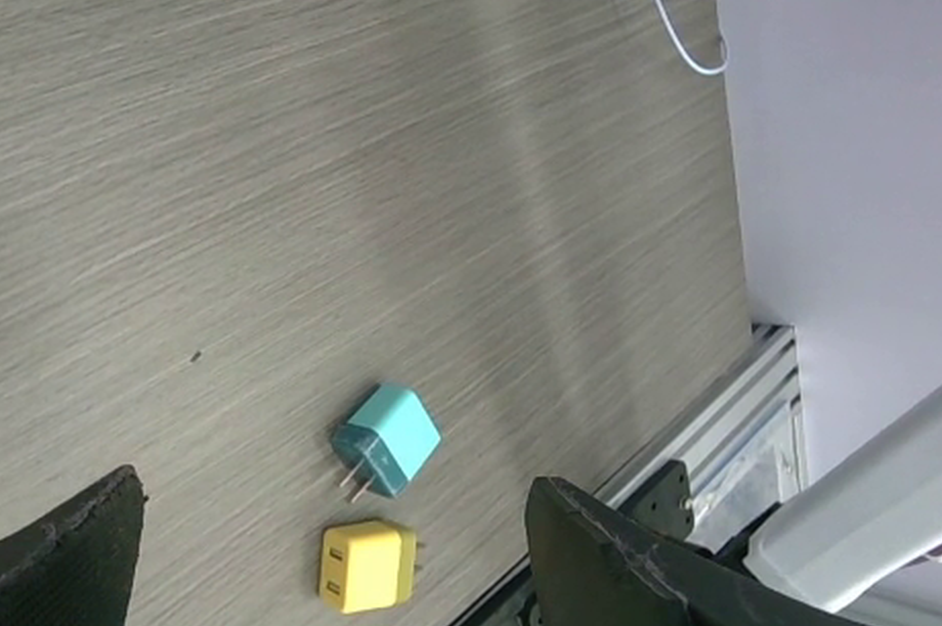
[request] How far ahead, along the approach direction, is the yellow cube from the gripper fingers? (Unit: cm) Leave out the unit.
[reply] 11.1
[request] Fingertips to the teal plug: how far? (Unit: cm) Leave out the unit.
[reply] 25.3
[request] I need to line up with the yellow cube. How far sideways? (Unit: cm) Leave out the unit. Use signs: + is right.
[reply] +0.9
